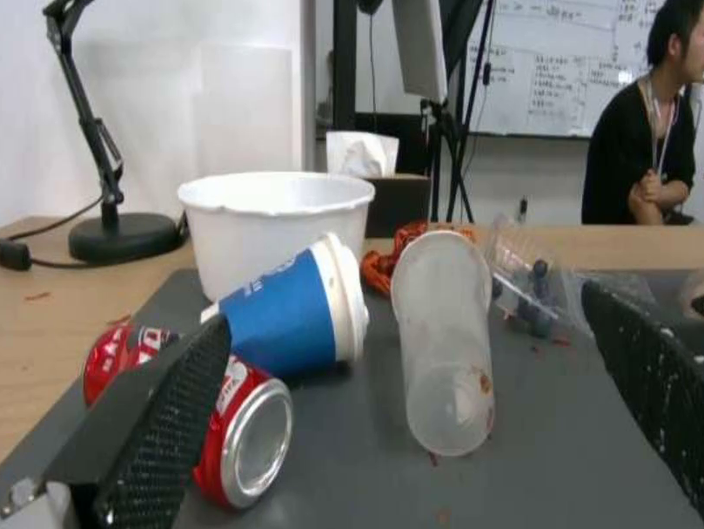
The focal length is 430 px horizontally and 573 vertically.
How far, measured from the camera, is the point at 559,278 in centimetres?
52.4

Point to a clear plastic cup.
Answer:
(445,341)

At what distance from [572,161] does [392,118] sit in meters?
1.289

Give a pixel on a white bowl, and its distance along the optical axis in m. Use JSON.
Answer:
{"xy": [273, 218], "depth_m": 0.408}

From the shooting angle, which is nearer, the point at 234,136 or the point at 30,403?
the point at 30,403

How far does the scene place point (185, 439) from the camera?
9.3 centimetres

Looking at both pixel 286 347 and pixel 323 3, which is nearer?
pixel 286 347

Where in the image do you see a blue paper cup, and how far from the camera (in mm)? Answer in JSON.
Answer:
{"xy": [298, 314], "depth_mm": 324}

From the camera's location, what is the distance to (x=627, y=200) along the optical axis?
1.763 metres

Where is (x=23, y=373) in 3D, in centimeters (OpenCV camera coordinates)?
(-27.6, 6.9, 36.3)

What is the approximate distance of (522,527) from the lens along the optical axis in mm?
232

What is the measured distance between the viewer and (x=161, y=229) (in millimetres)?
642

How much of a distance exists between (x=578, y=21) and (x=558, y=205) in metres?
0.918

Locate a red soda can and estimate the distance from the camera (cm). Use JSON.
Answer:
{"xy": [237, 429], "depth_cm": 22.7}

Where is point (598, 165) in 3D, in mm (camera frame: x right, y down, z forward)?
(1104, -334, 1866)

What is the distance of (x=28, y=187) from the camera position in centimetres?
76.9

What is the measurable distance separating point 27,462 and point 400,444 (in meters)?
0.241

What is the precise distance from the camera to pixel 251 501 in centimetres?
24.0

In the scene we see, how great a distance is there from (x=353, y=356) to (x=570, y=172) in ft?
9.881

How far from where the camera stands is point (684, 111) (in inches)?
70.59
